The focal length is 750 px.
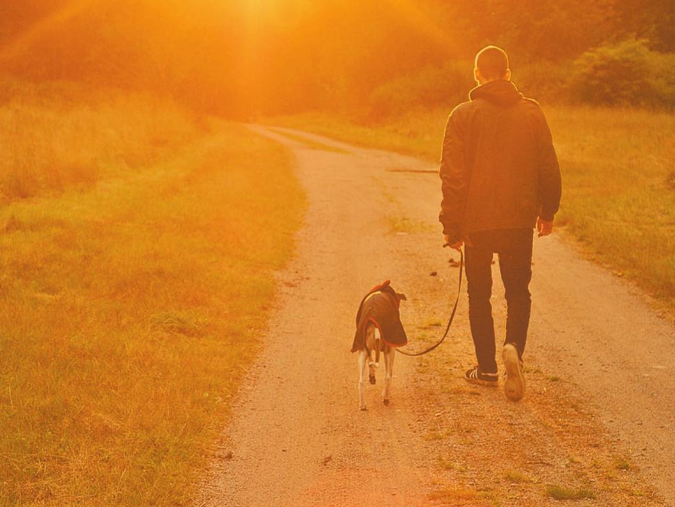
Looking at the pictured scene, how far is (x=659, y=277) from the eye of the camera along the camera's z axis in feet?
29.7

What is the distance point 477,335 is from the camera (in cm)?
578

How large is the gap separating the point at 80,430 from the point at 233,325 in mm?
2706

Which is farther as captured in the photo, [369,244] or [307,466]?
[369,244]

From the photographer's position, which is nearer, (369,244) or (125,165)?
(369,244)

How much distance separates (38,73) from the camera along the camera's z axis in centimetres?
3137

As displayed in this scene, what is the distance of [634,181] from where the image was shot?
52.1 ft

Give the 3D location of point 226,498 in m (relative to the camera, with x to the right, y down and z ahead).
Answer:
(-0.63, 1.37, 4.19)

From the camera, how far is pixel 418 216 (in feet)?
45.6

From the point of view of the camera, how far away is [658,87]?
105ft

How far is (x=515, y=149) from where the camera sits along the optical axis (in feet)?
17.5

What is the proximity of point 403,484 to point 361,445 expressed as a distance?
61cm

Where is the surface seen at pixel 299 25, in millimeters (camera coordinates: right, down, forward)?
(-3915, -23159, 75859)

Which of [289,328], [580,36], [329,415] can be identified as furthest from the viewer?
[580,36]

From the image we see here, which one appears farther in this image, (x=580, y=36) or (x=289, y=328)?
(x=580, y=36)

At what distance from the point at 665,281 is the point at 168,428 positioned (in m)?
6.45

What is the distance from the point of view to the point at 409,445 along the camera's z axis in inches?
188

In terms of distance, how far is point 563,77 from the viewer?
3652 centimetres

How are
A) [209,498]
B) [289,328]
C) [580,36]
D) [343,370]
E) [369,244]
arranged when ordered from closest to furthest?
[209,498] < [343,370] < [289,328] < [369,244] < [580,36]

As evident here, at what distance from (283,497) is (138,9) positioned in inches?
1300

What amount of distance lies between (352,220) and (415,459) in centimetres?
921

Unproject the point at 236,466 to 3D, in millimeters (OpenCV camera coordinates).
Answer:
(-620, 1306, 4587)

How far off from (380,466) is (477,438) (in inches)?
29.5
